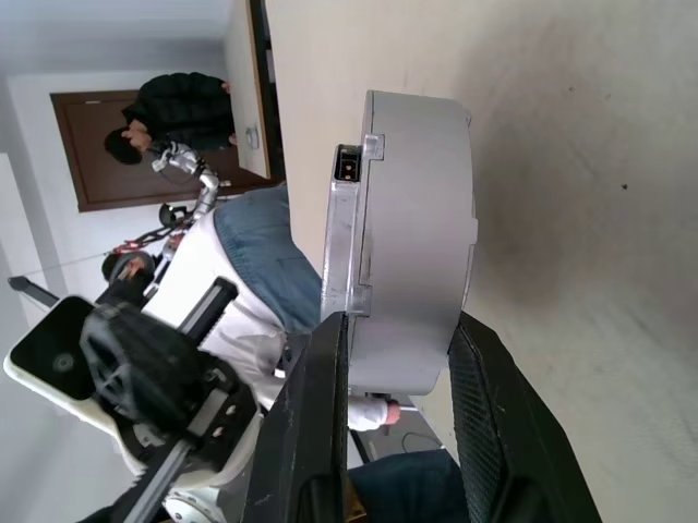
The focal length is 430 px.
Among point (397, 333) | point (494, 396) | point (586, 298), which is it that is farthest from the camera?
point (586, 298)

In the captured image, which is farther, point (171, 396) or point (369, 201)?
point (171, 396)

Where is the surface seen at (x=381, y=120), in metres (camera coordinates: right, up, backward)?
(0.009, 0.032, -0.098)

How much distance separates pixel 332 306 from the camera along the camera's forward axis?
93 millimetres

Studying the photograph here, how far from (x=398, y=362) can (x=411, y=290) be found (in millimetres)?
19

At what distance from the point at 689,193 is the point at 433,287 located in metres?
0.06

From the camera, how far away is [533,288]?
0.464ft

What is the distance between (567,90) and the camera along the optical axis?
115 mm

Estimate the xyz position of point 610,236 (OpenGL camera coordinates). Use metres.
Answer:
(0.069, 0.007, -0.110)

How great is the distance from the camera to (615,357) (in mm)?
115

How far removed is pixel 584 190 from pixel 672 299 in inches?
1.40

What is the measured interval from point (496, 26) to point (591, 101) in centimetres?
4.8

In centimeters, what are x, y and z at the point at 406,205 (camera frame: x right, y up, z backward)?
(1.3, 1.2, -8.8)

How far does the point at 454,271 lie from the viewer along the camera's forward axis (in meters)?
0.09

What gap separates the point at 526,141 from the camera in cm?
13.5

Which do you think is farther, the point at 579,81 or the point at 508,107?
the point at 508,107

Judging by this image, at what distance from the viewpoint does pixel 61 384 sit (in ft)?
0.61

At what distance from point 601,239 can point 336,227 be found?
0.241 ft

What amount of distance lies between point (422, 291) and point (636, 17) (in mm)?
77

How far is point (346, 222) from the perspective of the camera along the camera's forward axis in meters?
0.09

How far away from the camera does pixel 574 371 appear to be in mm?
131

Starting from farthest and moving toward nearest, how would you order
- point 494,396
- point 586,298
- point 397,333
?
point 586,298 → point 397,333 → point 494,396
